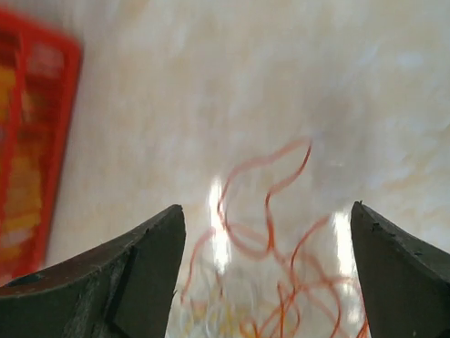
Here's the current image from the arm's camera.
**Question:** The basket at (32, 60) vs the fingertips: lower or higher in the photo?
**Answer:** The basket at (32, 60) is higher in the photo.

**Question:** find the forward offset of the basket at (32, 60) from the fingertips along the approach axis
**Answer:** About 17.9 cm, forward only.

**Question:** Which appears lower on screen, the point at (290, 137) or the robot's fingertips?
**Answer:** The robot's fingertips are lower in the image.

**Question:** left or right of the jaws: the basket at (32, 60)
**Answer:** Left for the basket at (32, 60).

